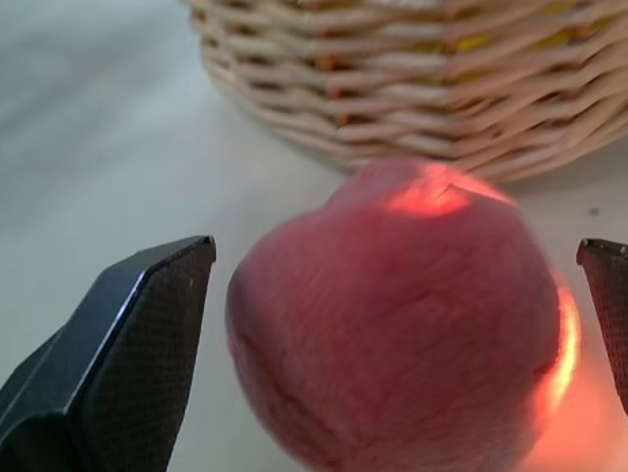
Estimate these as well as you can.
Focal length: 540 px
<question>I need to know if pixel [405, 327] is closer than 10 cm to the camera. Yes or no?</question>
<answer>Yes.</answer>
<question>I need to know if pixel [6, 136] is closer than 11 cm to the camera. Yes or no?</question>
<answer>No.</answer>
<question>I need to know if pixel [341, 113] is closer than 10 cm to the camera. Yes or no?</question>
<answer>No.</answer>
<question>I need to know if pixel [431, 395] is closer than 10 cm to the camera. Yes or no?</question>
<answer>Yes.</answer>
